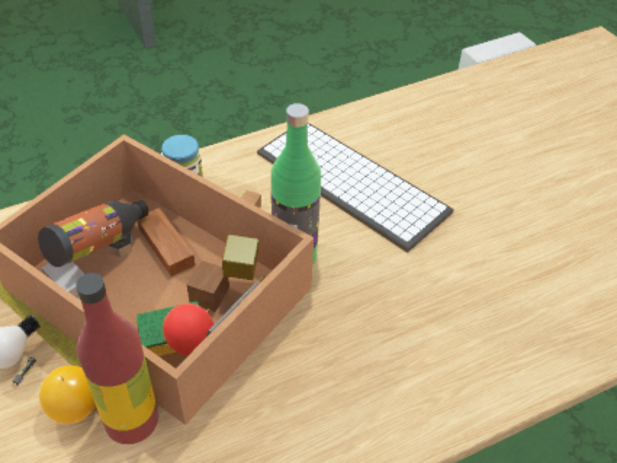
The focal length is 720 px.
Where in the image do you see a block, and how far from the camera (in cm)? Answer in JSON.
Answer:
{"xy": [208, 286], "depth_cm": 108.1}

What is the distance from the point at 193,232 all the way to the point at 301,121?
0.343 metres

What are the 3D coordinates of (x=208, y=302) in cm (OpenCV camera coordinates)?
(-15.5, 10.9, 109.5)

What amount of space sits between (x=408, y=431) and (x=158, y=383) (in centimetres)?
34.4

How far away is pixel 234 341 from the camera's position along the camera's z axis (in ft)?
3.252

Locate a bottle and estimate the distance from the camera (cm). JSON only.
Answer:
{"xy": [298, 179], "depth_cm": 103.1}

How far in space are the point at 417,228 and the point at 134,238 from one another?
0.482 m

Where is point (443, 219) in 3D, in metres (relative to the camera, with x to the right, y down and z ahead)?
(0.231, -0.020, 1.255)

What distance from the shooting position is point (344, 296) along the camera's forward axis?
114.3 centimetres

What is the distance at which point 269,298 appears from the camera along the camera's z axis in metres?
1.025

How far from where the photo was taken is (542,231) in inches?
49.30

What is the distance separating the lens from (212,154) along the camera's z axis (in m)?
1.366

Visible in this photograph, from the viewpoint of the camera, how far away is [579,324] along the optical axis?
1.122m

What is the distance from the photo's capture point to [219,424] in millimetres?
986

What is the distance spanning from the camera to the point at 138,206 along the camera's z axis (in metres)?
1.176

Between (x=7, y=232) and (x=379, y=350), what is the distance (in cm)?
59.3
